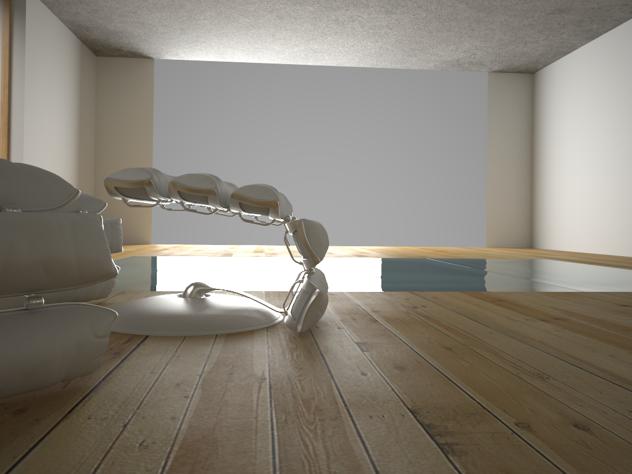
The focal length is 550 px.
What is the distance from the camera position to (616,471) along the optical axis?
0.64m

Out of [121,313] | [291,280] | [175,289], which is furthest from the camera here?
[291,280]

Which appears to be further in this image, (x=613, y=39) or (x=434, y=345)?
(x=613, y=39)

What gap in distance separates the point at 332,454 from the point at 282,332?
2.54ft

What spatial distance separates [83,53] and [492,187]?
561 cm

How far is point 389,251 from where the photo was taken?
239 inches

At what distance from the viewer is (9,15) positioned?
5.00 metres

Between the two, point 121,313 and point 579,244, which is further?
point 579,244

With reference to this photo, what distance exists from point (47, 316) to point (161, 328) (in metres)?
0.54

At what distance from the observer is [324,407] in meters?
0.85

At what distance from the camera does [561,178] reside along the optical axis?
6926 millimetres

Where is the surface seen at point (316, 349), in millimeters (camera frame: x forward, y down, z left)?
(1258, 295, -2)

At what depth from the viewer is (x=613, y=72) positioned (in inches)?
233

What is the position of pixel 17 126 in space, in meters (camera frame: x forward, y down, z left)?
(5.04, -0.87, 2.75)

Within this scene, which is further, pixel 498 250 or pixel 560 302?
pixel 498 250

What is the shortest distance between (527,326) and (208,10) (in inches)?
196

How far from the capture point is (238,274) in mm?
3087

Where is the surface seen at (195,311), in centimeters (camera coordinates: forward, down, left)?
(148, 25, 33)

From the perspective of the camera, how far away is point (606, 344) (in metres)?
1.35

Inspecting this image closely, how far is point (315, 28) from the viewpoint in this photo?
19.8 feet

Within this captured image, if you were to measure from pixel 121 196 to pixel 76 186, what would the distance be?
5553mm

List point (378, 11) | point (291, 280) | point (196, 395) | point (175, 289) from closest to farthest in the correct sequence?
point (196, 395) → point (175, 289) → point (291, 280) → point (378, 11)

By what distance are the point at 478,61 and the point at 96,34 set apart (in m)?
4.72
